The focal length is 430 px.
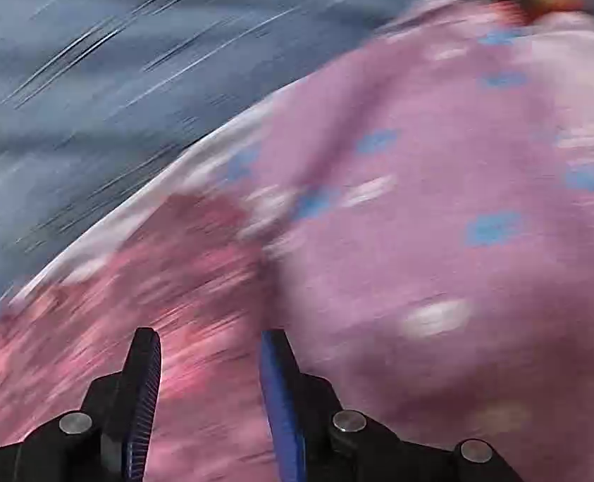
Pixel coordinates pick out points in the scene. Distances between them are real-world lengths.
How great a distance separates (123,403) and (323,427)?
0.042 m

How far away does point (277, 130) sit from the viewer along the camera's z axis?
368 mm

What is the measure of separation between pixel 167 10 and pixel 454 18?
0.261 m

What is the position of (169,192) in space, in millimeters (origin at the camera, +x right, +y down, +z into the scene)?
(-121, -47, 400)

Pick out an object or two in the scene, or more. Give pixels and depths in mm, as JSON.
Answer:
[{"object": "purple cloth", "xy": [511, 238], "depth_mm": 202}]

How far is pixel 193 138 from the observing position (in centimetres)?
39.3

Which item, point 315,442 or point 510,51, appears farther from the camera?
point 510,51

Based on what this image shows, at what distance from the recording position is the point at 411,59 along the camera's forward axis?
32.4cm

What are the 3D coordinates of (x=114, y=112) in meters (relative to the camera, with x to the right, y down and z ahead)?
(-0.171, -0.124, 0.375)

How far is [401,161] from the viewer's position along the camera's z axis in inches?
11.12

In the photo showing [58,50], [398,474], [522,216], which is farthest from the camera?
[58,50]

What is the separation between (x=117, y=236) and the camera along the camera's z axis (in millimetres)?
406

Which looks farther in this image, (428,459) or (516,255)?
(516,255)

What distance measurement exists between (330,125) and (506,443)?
0.247 m

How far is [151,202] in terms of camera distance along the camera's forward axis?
403mm

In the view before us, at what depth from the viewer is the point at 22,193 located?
390 millimetres

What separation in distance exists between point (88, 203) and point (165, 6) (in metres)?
0.214

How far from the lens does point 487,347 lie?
177mm
